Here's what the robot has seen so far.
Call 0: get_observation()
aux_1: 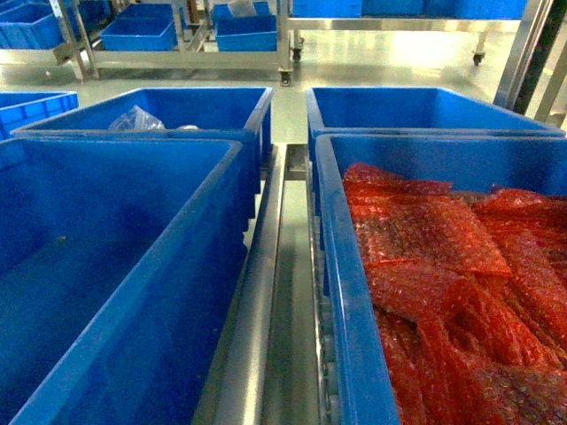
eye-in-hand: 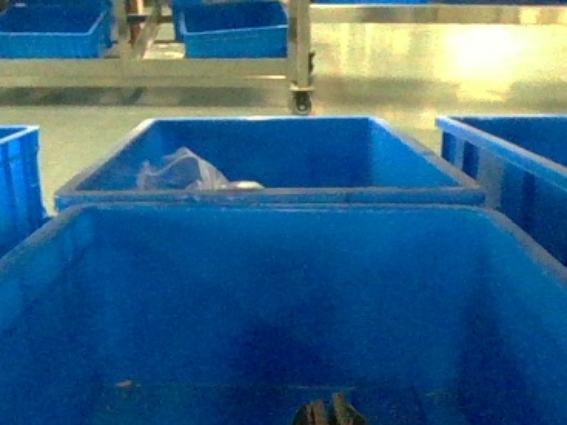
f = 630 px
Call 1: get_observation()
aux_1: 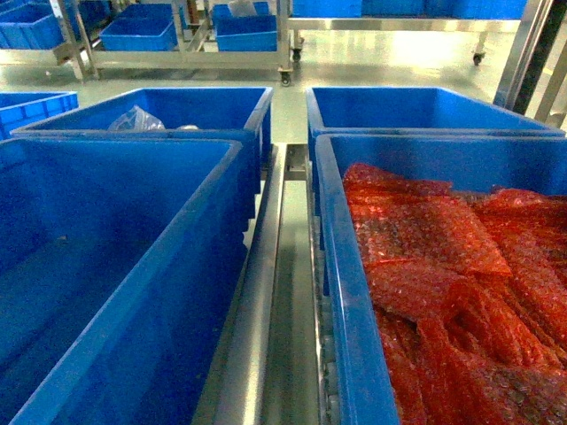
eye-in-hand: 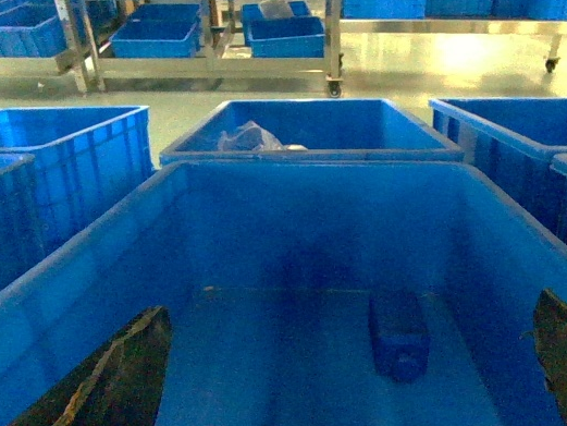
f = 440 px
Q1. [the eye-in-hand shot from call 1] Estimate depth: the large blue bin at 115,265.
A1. 13.1 inches.

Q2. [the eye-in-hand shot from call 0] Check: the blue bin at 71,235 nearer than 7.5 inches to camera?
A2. No.

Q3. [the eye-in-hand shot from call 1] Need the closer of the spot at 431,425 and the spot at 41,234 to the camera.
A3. The spot at 431,425.

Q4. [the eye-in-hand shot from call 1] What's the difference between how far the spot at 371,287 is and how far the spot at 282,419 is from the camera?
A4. 5.7 inches.

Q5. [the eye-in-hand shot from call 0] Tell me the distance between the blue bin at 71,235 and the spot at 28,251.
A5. 2.8 inches.

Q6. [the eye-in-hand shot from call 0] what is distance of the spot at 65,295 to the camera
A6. 16.5 inches.

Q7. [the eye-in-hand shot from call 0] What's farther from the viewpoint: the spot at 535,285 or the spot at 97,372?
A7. The spot at 97,372.

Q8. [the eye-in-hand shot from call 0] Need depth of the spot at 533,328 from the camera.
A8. 13.9 inches.

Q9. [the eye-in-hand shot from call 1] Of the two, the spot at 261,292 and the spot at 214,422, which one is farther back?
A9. The spot at 261,292.

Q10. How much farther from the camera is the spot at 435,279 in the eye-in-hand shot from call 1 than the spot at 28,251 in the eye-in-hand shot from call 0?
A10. 4.3 inches.

